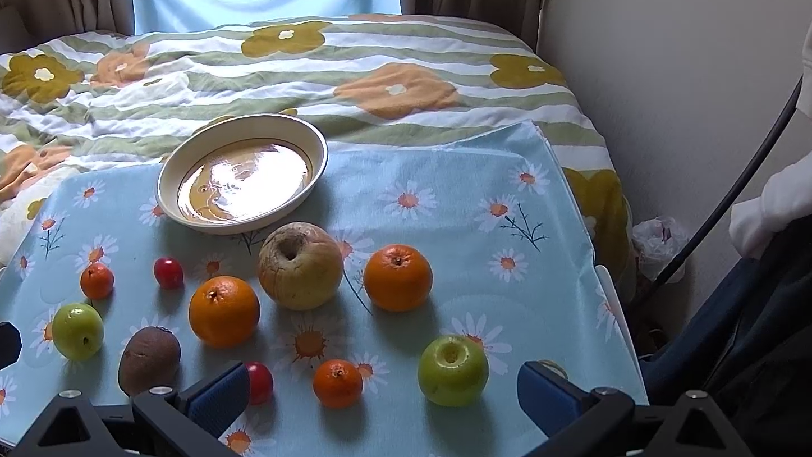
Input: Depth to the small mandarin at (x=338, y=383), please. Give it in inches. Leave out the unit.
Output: 11.5
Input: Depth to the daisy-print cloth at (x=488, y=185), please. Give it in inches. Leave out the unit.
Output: 18.2
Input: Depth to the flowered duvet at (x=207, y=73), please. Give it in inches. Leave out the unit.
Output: 39.6
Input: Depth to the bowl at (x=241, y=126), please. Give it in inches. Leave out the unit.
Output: 19.5
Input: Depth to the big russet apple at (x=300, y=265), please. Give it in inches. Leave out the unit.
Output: 12.6
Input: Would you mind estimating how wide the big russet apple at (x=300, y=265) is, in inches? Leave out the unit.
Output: 2.8
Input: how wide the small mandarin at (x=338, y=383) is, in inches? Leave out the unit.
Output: 1.5
